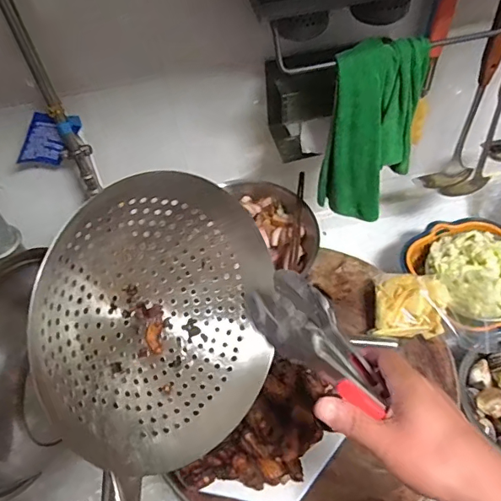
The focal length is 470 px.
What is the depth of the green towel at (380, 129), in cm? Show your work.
Opposite edges: (386, 38), (361, 220)
Physical size ≈ 23.9 cm
Size in pixels = sqrt((386 - 361)^2 + (220 - 38)^2) = 184 px
Distance = focal length * physical size / size in pixels = 470 * 23.9 / 184 = 61.0 cm
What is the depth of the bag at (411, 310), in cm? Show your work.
Opposite edges: (375, 302), (449, 302)
Physical size ≈ 11.6 cm
Size in pixels = 449 - 375 = 74 px
Distance = focal length * physical size / size in pixels = 470 * 11.6 / 74 = 73.7 cm
